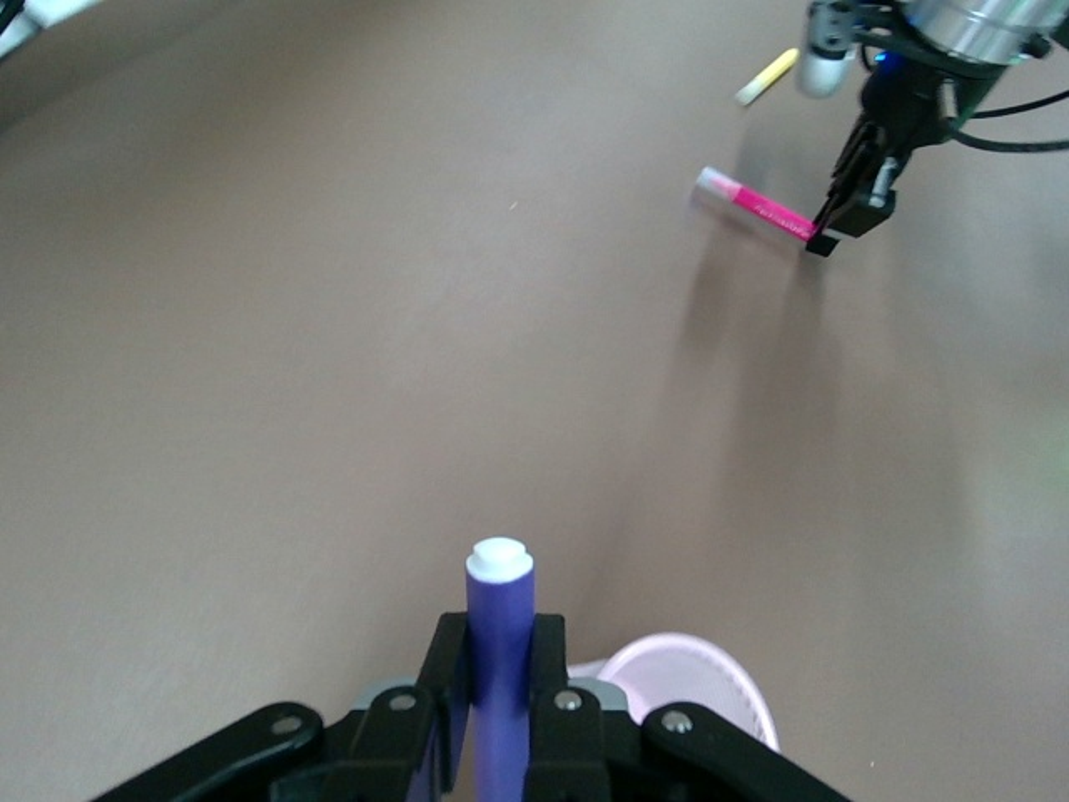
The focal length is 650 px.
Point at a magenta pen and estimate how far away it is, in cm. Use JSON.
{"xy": [714, 182], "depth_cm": 55.2}
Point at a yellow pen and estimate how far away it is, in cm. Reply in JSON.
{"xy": [752, 96], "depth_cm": 64.2}
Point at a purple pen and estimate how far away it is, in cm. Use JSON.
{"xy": [498, 563], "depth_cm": 14.5}
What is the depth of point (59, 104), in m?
0.382
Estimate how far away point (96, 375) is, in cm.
32.6
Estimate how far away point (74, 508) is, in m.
0.299
